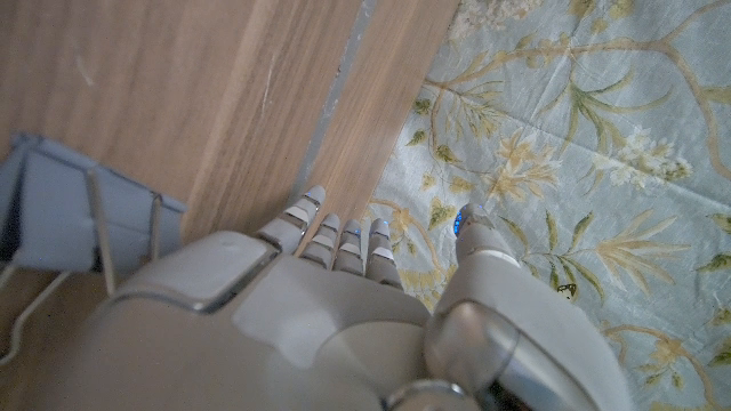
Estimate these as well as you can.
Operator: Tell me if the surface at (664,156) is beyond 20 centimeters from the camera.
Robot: Yes
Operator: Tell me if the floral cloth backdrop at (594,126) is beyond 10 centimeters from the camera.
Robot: Yes
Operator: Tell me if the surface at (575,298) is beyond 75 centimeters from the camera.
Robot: No
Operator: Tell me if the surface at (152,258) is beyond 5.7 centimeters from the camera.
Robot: Yes
